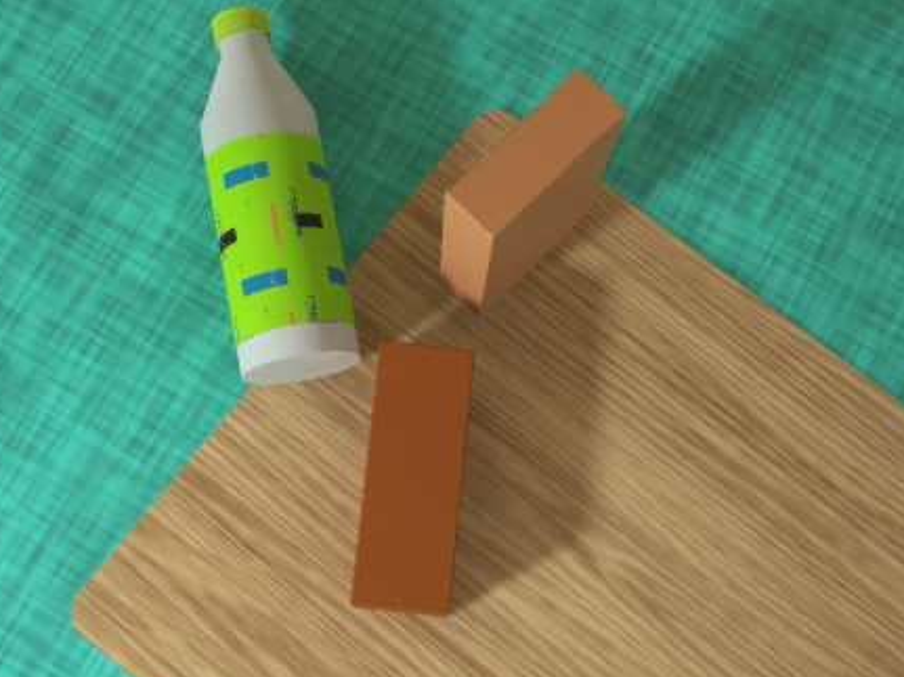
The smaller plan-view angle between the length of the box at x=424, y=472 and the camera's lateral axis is 84°.
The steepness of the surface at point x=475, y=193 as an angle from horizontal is 0°.
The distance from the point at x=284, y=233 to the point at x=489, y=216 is 12.6 centimetres.
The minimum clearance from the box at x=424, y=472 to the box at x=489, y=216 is 2.8 centimetres.
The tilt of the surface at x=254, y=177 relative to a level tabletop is 9°.
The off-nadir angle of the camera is 13°.
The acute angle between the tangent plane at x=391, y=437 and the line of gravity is 90°.
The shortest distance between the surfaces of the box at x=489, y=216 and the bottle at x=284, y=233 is 4.8 centimetres.
